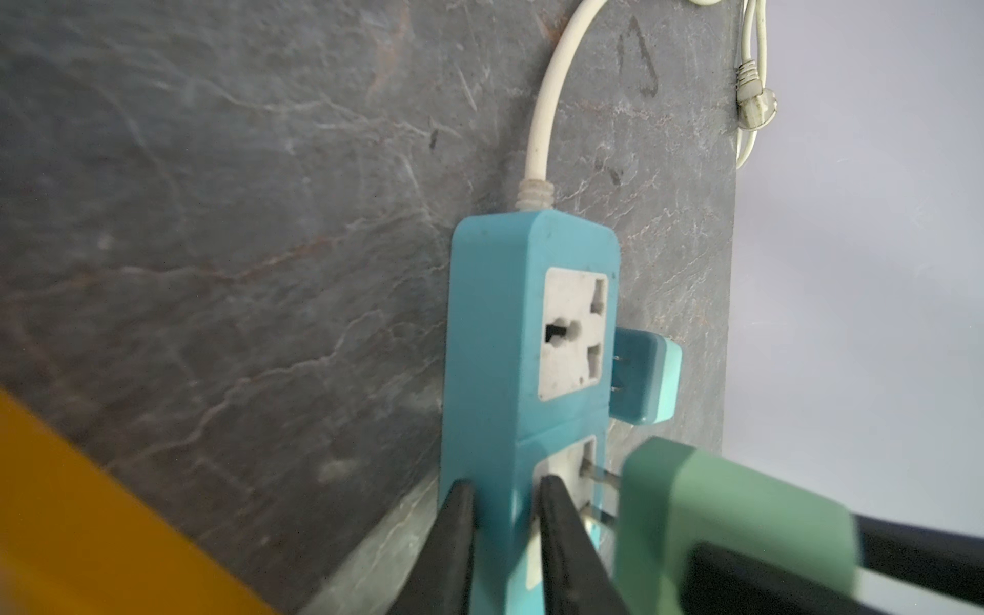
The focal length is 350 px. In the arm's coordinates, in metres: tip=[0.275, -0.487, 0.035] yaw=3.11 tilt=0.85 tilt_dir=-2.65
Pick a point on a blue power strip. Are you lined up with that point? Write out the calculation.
Blue power strip: at (491, 319)
Spot straight below the gripper: (494, 501)
Offset right in the picture ≈ 0.001 m
Offset up in the picture ≈ 0.047 m
Picture right, in the arm's axes = (cos(yaw), sin(yaw)) = (cos(3.11), sin(3.11)) = (-1.000, 0.032)
Picture up, in the arm's axes = (-sin(yaw), cos(yaw)) = (-0.032, -1.000)
Move = offset right · picture right + offset up · picture up = 0.001 · (-1.000, 0.032) + 0.047 · (-0.032, -1.000) = (-0.003, -0.047) m
Target = tip + move = (0.275, -0.487) + (-0.003, -0.047) = (0.272, -0.534) m
Distance to move = √((-0.003)² + (-0.047)²) = 0.047 m
Lined up (within 0.02 m)? 0.047 ≥ 0.02, so no
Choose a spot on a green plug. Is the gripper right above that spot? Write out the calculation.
Green plug: at (719, 510)
Spot straight below the gripper: (494, 501)
Offset right in the picture ≈ 0.024 m
Offset up in the picture ≈ 0.008 m, ignoring height (the point only appears below the landing spot because of the viewpoint)
Picture right, in the arm's axes = (cos(yaw), sin(yaw)) = (cos(3.11), sin(3.11)) = (-1.000, 0.032)
Picture up, in the arm's axes = (-sin(yaw), cos(yaw)) = (-0.032, -1.000)
Move = offset right · picture right + offset up · picture up = 0.024 · (-1.000, 0.032) + 0.008 · (-0.032, -1.000) = (-0.024, -0.007) m
Target = tip + move = (0.275, -0.487) + (-0.024, -0.007) = (0.251, -0.494) m
Distance to move = √((-0.024)² + (-0.007)²) = 0.025 m
Lined up (within 0.02 m)? 0.025 ≥ 0.02, so no
